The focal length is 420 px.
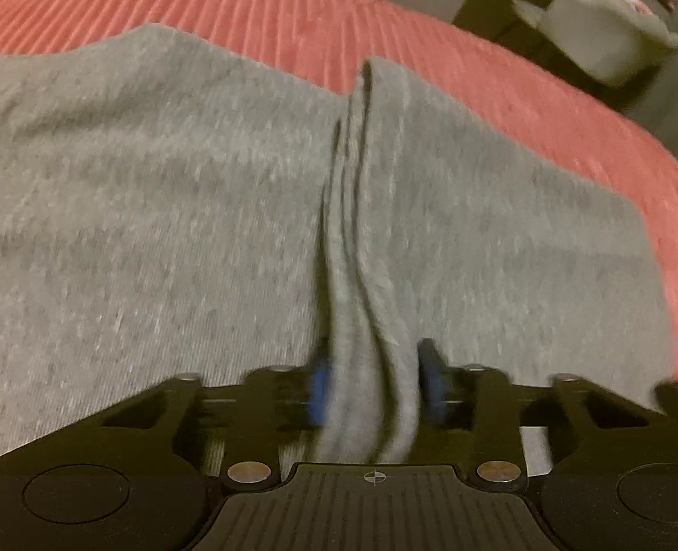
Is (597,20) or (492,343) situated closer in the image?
(492,343)

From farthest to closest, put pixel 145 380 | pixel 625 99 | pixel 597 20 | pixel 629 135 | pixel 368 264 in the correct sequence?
pixel 625 99 → pixel 597 20 → pixel 629 135 → pixel 368 264 → pixel 145 380

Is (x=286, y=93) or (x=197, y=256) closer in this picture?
(x=197, y=256)

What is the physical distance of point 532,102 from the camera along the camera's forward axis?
376mm

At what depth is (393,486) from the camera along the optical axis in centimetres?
6.2

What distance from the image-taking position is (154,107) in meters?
0.177

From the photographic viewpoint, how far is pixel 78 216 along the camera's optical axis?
146mm

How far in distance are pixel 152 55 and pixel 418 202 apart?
150 millimetres

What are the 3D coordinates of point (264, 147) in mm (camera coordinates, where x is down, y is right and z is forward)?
(-59, -35, 191)

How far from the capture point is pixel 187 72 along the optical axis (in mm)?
184

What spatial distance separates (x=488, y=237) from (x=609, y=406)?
12.9 centimetres

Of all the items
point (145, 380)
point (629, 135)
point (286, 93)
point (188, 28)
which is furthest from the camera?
point (629, 135)

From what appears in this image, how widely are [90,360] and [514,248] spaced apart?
0.194m

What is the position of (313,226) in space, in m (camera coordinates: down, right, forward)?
(-0.021, -0.011, 0.184)

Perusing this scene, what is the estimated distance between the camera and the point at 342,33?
31.1 cm

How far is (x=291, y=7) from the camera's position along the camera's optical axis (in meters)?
0.309

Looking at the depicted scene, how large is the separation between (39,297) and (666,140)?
1737 millimetres

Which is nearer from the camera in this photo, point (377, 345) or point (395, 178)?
point (377, 345)

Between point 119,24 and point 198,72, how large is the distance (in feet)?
0.378

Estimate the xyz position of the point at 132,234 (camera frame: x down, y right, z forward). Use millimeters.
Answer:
(-15, -81, 152)

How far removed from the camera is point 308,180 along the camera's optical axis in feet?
0.629

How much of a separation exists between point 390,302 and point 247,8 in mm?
276

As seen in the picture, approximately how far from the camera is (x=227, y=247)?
0.167m
